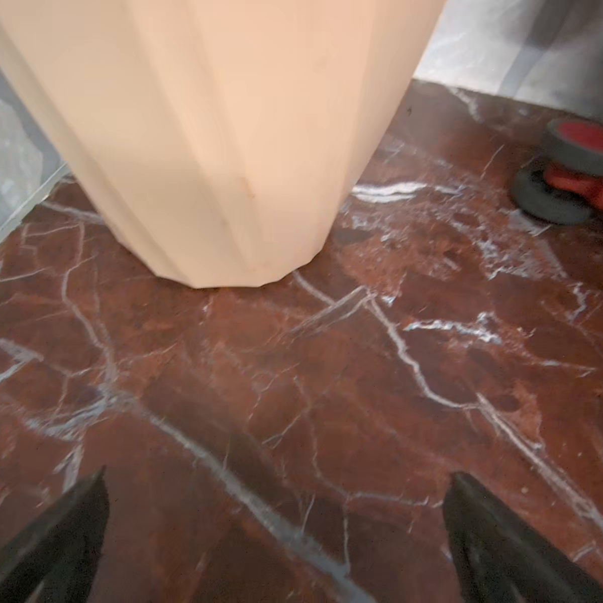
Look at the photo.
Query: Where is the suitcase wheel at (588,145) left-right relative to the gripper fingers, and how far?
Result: 20.3cm right
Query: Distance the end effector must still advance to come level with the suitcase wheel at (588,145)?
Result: 17.5cm
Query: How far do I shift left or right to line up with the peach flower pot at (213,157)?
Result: 2.0cm left
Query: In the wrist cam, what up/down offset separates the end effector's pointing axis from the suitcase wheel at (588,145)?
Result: 7.3cm up
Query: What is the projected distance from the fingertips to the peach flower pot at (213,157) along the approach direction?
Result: 5.6cm
